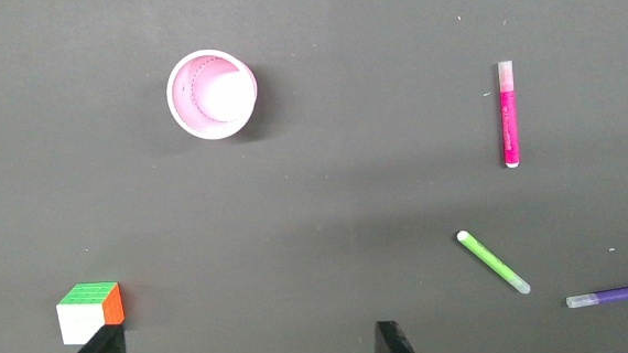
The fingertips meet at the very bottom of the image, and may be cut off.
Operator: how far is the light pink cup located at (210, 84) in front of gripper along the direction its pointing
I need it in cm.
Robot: 36.7 cm
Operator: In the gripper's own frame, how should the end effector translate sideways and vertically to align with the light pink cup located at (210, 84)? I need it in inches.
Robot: 2.9 in to the left, 6.2 in up
